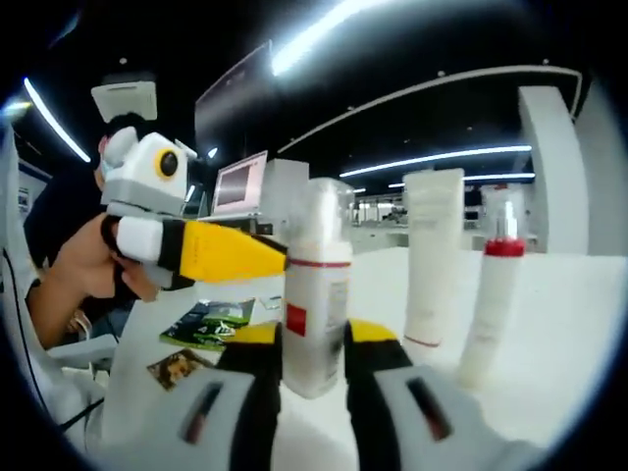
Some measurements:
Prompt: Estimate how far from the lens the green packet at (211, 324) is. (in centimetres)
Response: 25.7 centimetres

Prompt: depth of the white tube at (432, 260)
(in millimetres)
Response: 149 millimetres

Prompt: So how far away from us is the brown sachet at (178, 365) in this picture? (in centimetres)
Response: 15.0 centimetres

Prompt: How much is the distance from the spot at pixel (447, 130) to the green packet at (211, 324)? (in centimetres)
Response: 421.2 centimetres

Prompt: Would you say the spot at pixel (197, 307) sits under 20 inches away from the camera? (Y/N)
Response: Y

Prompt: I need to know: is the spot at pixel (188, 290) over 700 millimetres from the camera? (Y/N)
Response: N

